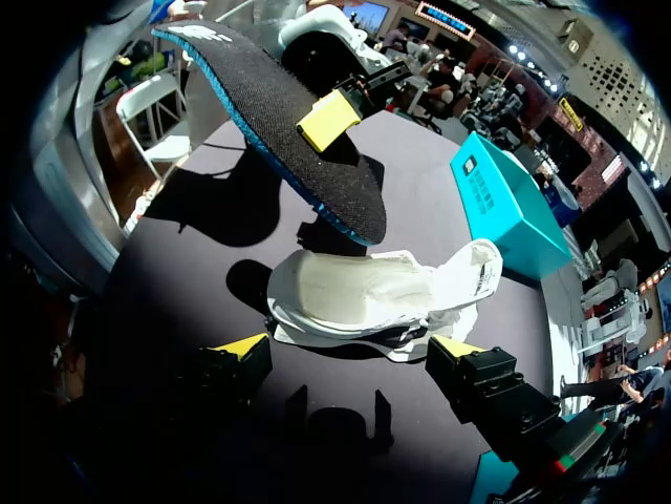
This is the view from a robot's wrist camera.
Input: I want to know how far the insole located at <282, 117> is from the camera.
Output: 9.1 centimeters
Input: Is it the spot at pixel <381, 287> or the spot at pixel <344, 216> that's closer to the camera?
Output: the spot at pixel <344, 216>
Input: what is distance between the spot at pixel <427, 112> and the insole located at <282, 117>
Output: 310.7 centimeters
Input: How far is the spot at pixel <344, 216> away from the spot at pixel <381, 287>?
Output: 13.0 centimeters
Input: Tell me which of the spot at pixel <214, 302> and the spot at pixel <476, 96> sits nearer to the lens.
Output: the spot at pixel <214, 302>
